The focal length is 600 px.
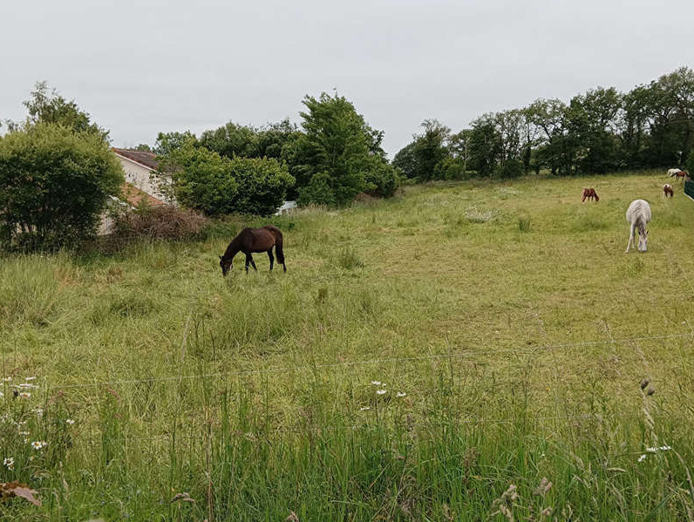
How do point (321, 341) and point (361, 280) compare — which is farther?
point (361, 280)

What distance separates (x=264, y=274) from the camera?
12877 mm

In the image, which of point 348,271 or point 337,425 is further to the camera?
point 348,271

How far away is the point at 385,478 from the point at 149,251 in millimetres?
13028

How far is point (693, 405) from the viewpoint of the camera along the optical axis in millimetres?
3653

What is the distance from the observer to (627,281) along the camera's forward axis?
34.8ft

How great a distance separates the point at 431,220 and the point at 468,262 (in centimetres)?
1002

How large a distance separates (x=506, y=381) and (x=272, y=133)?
36.7 m

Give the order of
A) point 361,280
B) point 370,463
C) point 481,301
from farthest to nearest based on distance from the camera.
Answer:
point 361,280 > point 481,301 > point 370,463

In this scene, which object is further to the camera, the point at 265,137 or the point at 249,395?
the point at 265,137

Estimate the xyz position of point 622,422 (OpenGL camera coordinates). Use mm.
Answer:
(1453, -849, -3095)

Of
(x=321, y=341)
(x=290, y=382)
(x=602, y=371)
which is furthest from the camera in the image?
(x=321, y=341)

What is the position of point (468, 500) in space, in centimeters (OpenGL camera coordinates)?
(52, -103, -253)

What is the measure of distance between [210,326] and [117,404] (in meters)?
3.64

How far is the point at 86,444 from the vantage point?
12.3ft

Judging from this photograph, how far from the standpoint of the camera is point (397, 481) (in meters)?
2.91

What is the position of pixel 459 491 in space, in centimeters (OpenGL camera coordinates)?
(51, -105, -269)

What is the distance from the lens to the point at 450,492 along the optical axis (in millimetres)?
2785

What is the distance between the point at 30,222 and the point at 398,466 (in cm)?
1524

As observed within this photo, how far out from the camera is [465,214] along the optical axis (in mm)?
23867

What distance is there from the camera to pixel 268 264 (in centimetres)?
1488

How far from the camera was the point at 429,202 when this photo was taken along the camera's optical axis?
36.0 m

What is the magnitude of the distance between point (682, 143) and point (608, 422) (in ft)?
212
